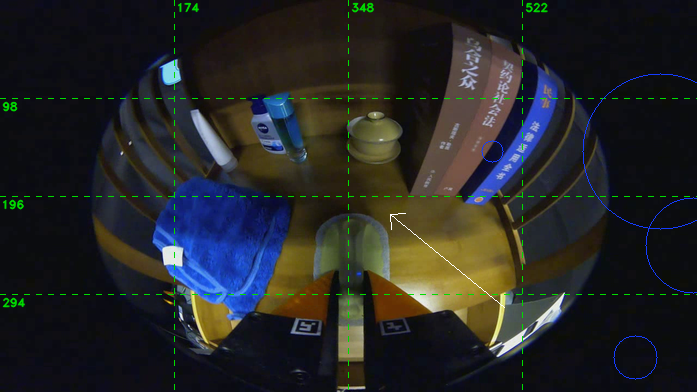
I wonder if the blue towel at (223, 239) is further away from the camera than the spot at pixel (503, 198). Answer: No.
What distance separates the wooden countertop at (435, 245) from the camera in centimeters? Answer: 20.3cm.
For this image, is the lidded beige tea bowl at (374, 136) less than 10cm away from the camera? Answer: No.
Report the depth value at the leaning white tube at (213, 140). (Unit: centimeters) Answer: 22.1cm.
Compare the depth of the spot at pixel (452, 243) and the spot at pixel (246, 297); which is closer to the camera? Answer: The spot at pixel (246, 297).
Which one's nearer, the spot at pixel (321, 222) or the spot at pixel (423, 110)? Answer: The spot at pixel (423, 110).
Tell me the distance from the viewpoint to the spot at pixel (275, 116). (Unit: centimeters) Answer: 19.8cm.
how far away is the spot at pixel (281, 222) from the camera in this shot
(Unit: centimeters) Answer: 20.7cm.
